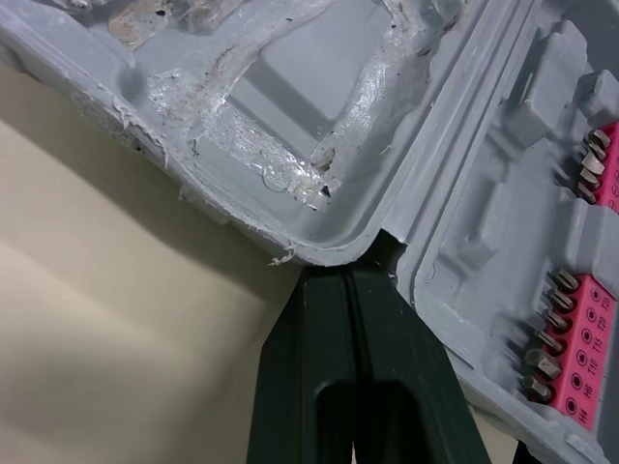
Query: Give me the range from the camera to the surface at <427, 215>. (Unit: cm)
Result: About 9.8 centimeters
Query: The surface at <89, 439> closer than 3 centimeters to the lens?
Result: No
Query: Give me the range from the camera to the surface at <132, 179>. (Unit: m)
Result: About 0.089 meters
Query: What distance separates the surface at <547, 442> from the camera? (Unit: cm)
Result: About 9.9 centimeters
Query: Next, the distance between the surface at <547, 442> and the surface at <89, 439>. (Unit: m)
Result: About 0.111 meters
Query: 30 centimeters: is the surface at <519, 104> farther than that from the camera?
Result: No
